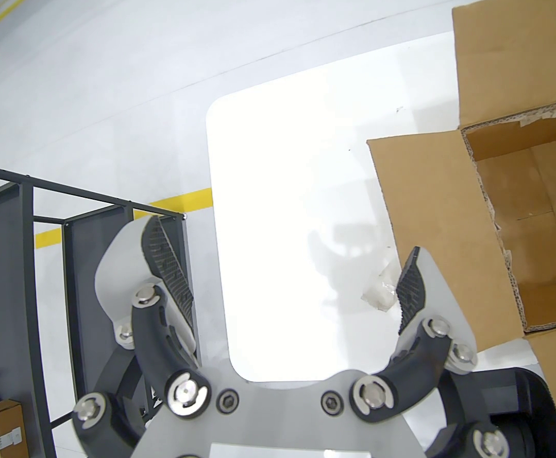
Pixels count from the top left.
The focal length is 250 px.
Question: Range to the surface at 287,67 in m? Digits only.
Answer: 1.204

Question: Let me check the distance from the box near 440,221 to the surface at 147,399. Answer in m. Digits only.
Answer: 1.049

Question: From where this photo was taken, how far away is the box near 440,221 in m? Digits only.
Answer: 0.244

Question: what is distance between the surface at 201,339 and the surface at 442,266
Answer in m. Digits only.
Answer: 1.149

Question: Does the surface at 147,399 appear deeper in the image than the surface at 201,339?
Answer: Nope.

